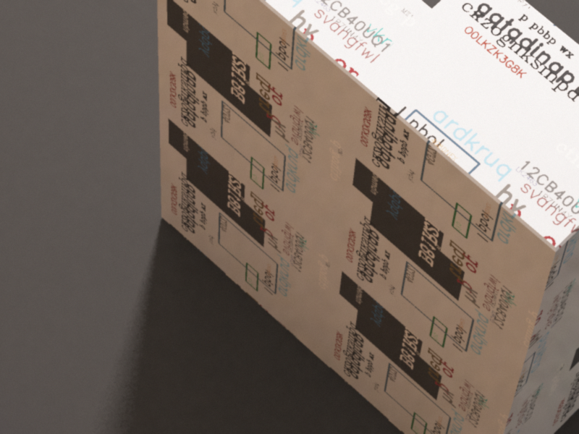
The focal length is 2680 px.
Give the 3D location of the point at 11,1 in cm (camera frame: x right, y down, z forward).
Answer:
(-10.9, -8.5, 105.2)

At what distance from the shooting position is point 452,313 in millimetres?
864

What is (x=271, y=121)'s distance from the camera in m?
0.868

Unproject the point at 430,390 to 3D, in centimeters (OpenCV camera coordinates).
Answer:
(4.9, 6.0, 92.6)

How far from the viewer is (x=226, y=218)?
3.151 ft

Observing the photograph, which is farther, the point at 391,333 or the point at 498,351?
the point at 391,333

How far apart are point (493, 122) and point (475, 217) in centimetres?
2.9

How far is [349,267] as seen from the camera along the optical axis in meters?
0.905

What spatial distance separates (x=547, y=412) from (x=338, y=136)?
0.159 meters

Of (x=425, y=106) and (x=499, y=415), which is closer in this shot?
(x=425, y=106)

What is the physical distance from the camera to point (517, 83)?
2.621ft

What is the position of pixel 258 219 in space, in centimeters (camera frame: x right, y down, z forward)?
(-1.1, 0.1, 93.7)

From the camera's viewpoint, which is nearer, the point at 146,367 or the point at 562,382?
the point at 562,382

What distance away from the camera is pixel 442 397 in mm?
922

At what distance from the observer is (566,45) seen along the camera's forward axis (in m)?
0.805

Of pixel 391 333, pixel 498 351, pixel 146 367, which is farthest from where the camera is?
pixel 146 367

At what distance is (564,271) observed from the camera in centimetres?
80.3

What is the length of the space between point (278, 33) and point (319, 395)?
207 mm

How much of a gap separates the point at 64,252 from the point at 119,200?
0.098 ft

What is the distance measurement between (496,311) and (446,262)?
22mm

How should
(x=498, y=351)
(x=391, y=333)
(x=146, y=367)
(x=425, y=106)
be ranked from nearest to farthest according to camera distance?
(x=425, y=106) < (x=498, y=351) < (x=391, y=333) < (x=146, y=367)

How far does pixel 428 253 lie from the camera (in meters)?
0.846

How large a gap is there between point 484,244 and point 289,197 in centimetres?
11.0
